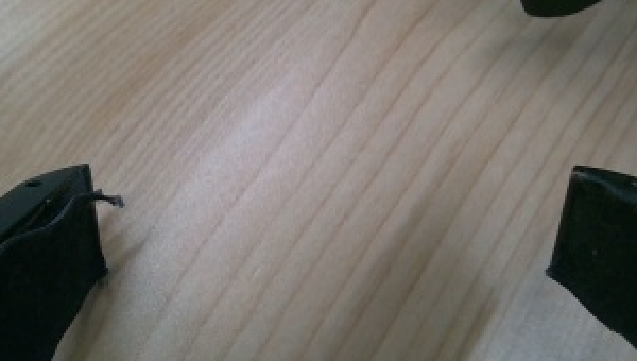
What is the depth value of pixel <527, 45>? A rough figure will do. About 14 cm
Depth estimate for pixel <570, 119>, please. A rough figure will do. About 13 cm
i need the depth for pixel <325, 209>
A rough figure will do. About 11 cm
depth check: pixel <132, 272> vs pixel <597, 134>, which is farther Pixel <597, 134>
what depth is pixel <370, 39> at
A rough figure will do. About 13 cm
